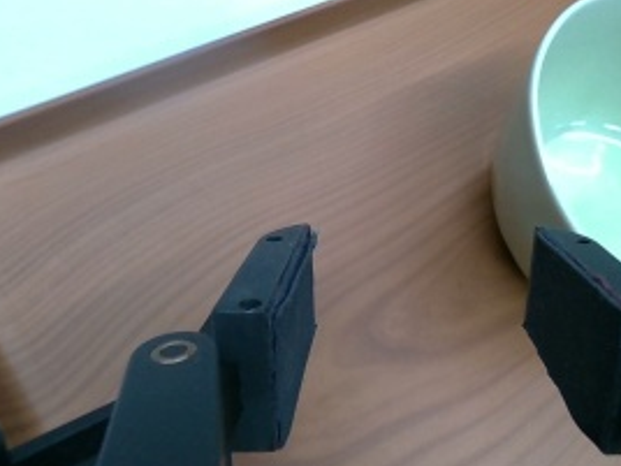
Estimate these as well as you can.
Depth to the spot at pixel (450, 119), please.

Around 8.0 in.

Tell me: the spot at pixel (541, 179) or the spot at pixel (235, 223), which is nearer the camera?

The spot at pixel (541, 179).

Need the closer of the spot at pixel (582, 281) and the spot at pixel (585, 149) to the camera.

The spot at pixel (582, 281).

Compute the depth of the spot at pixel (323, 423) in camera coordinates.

Around 6.2 in.

